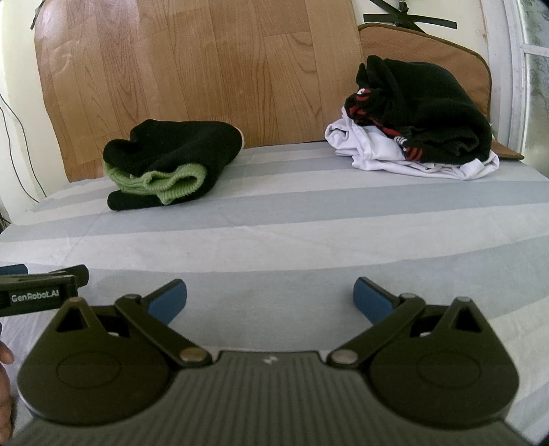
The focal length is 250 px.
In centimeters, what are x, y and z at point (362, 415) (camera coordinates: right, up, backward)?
(1.8, -3.8, -3.5)

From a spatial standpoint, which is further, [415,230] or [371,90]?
[371,90]

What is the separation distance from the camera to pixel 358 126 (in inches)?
12.79

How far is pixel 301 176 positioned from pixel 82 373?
300mm

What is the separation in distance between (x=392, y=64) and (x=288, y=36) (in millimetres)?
208

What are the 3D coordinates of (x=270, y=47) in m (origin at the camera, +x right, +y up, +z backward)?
(0.003, 0.326, -0.401)

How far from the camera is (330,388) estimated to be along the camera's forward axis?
1.74 inches

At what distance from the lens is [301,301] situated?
0.151m

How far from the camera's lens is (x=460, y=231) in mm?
172

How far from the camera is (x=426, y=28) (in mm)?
336

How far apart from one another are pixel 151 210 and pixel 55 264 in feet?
0.484

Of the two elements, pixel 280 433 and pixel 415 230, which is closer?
pixel 280 433

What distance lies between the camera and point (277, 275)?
0.569 ft

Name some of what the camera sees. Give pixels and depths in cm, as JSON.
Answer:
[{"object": "brown cushion", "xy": [425, 45], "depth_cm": 34.8}, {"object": "bed sheet", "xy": [309, 240], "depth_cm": 20.1}]

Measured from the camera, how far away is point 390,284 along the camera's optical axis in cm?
14.7

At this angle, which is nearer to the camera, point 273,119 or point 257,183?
point 257,183

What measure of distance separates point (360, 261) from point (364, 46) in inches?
16.90

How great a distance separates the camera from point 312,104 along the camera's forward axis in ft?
1.486
